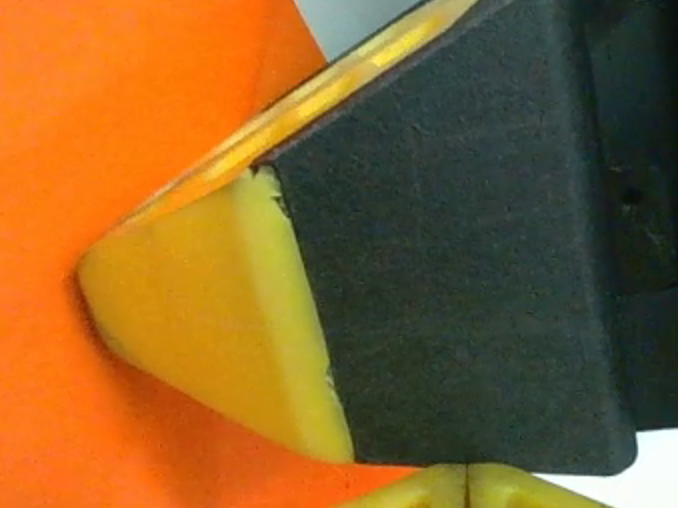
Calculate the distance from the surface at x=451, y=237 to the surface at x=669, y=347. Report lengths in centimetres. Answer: Roughly 3.3 cm.
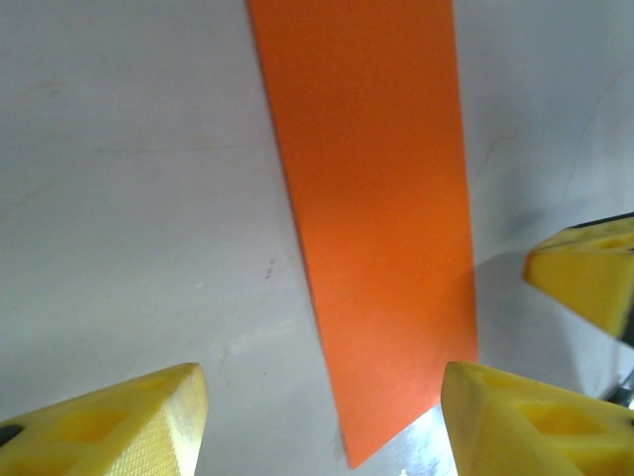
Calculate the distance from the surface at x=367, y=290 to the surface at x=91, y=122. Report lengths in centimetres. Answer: Roughly 11.7 cm.
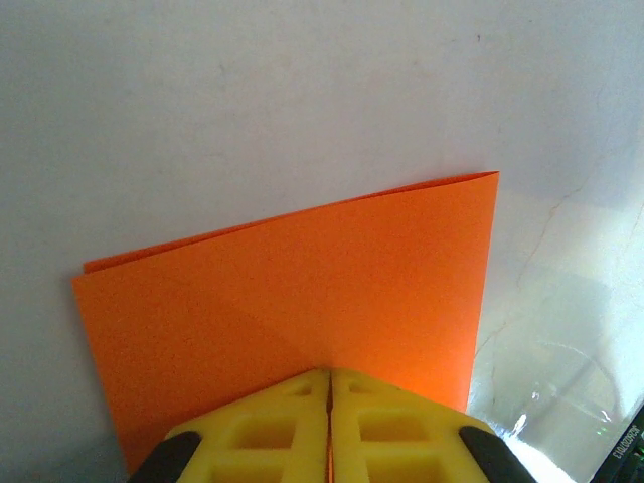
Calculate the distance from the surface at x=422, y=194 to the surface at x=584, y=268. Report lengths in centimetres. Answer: Roughly 12.9 cm.
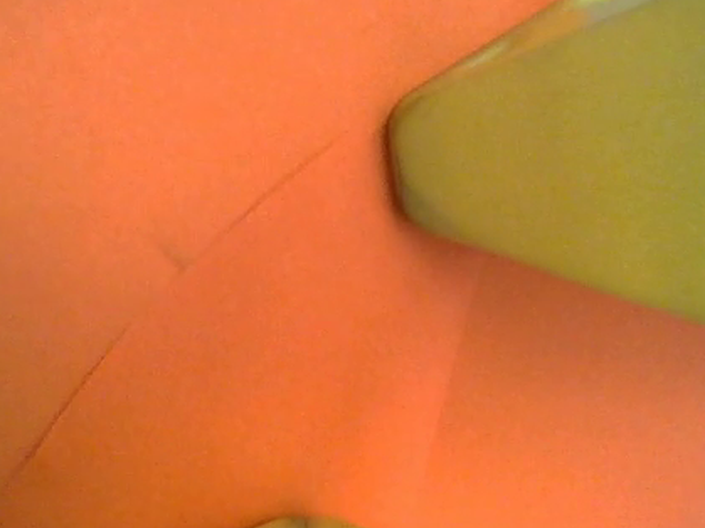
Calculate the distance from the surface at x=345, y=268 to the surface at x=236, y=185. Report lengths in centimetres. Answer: Roughly 1.9 cm.
